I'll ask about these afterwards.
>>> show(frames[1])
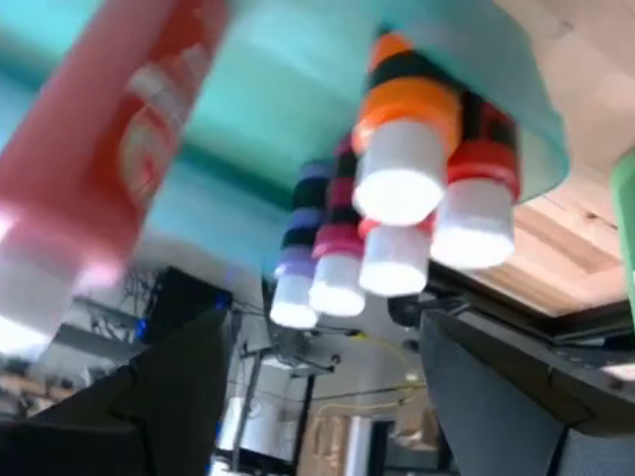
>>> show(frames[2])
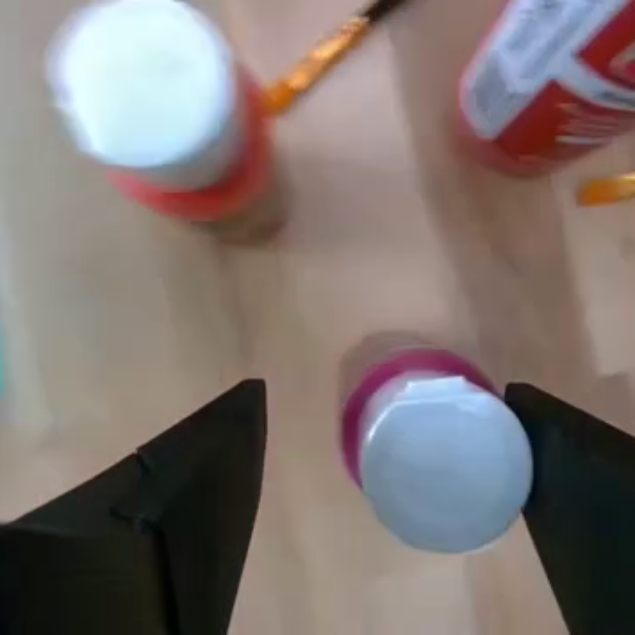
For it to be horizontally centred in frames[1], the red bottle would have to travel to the right.
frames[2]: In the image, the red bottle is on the right.
